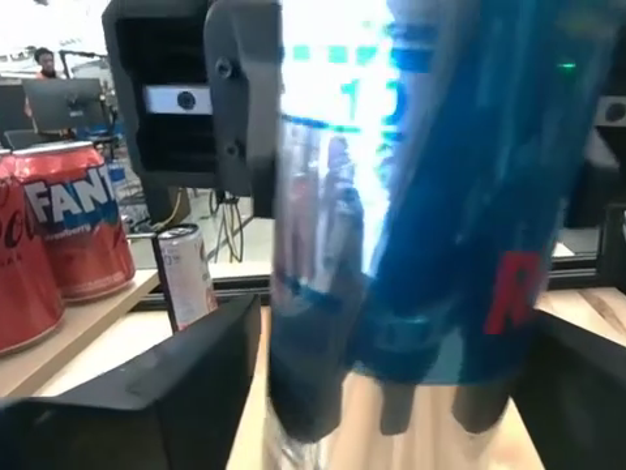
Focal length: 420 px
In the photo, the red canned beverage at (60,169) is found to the left of the gripper.
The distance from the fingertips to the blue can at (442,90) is 67 mm.
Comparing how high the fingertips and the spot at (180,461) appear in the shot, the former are higher.
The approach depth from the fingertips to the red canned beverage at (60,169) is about 210 mm.
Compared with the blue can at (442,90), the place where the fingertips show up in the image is lower.
